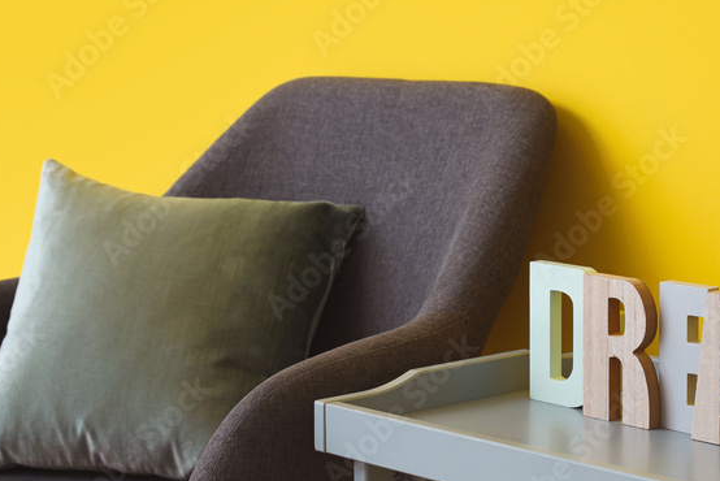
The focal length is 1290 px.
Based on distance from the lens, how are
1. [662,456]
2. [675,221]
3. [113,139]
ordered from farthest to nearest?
[113,139] > [675,221] > [662,456]

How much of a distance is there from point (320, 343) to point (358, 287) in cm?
11

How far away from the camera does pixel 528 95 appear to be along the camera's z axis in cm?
182

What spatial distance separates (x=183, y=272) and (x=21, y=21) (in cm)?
109

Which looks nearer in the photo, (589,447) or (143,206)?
(589,447)

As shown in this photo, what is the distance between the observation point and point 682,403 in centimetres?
134

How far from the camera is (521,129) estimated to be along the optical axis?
5.87 ft

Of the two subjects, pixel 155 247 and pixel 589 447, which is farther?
pixel 155 247

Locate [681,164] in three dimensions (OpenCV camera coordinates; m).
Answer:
(0.44, -0.11, 1.76)

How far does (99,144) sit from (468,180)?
3.30ft

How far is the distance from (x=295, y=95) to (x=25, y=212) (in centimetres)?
90

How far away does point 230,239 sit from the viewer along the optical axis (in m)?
1.88

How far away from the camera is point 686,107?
1742mm

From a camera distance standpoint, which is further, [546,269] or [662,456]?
[546,269]

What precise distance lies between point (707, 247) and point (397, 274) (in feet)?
1.50

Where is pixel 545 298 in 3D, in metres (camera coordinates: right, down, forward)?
(0.22, 0.07, 1.50)

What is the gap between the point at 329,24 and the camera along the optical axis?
2187 millimetres

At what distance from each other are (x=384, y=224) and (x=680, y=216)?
1.46 ft

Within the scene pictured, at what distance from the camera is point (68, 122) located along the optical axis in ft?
8.67

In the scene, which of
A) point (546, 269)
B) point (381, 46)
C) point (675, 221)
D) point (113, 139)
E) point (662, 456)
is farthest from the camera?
point (113, 139)

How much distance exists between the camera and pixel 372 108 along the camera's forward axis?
78.1 inches

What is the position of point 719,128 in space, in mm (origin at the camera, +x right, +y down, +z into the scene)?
(484, -152, 1711)

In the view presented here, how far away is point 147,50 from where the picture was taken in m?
2.48
